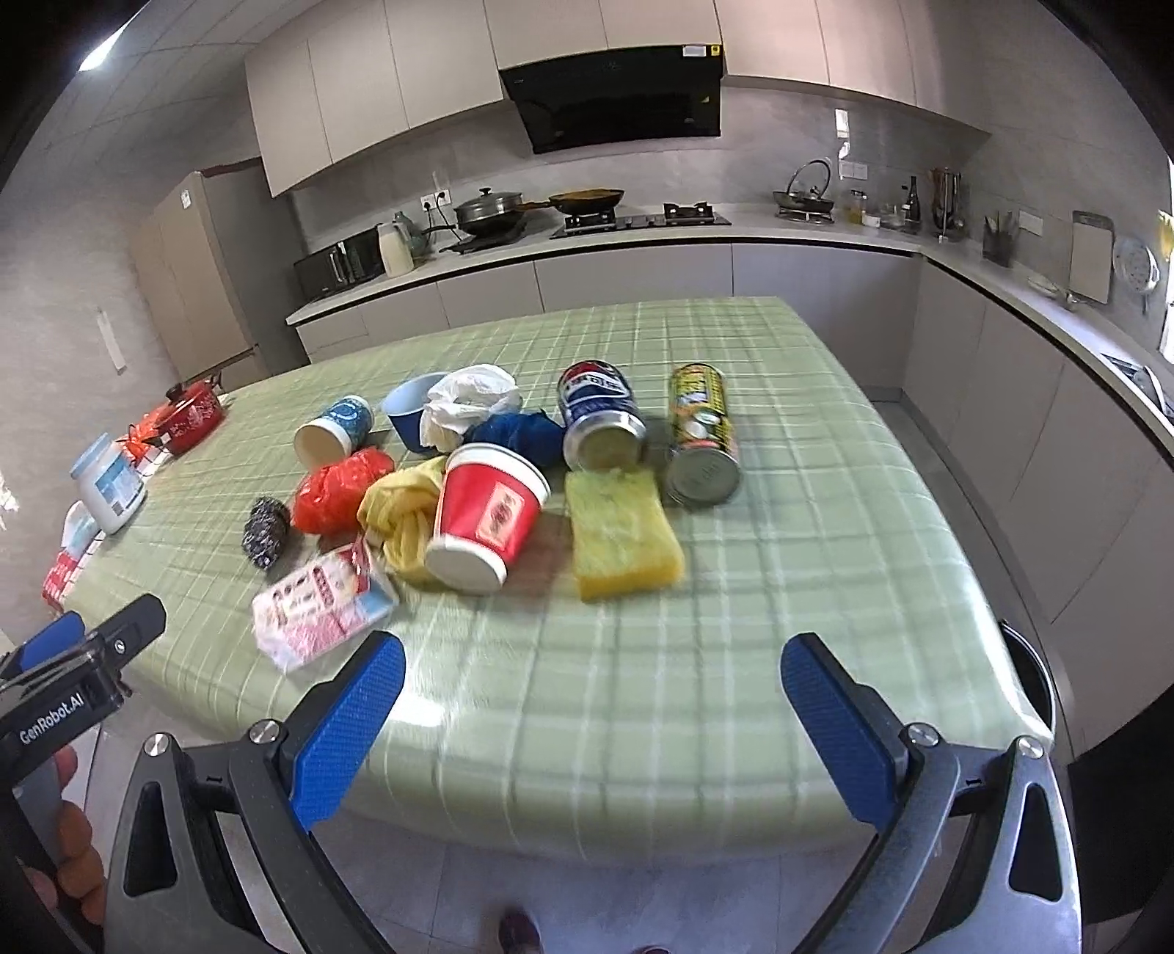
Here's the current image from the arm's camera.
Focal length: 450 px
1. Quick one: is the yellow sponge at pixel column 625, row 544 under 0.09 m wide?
yes
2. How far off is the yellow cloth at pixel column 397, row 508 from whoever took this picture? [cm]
30.4 cm
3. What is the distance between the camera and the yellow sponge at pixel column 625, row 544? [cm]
26.6 cm
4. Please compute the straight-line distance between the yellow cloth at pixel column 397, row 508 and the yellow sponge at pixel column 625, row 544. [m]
0.166 m
